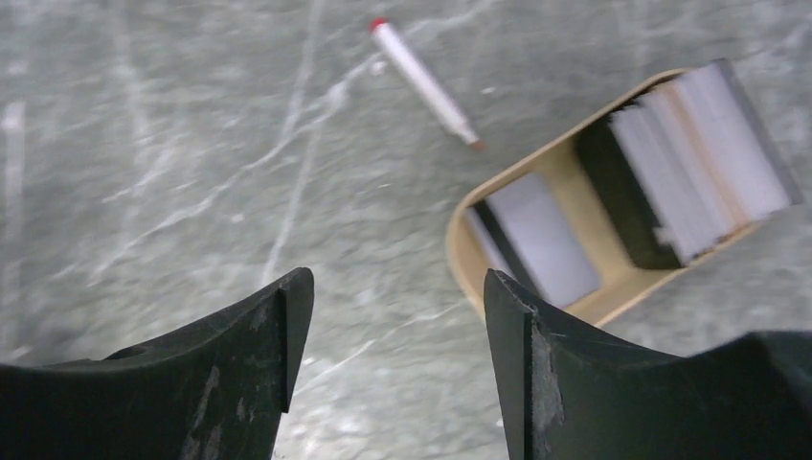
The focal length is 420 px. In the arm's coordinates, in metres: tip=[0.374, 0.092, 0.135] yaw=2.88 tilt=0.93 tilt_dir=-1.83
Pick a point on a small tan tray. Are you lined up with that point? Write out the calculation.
Small tan tray: at (630, 282)
Spot straight below the gripper: (408, 267)
Error right in the image: about 0.138 m
Error up in the image: about -0.009 m
Image right, in the arm's axes = (cos(yaw), sin(yaw)) = (cos(2.88), sin(2.88)) = (-0.966, 0.259)
Image up, in the arm's axes = (-sin(yaw), cos(yaw)) = (-0.259, -0.966)
Move = error right * image right + error up * image up = 0.138 * (-0.966, 0.259) + (-0.009) * (-0.259, -0.966) = (-0.131, 0.044) m
Goal = tip + move = (0.374, 0.092) + (-0.131, 0.044) = (0.243, 0.136) m
Length of the move = sqrt((-0.131)^2 + 0.044^2) = 0.138 m
Lined up (within 0.02 m)? 0.138 >= 0.02, so no
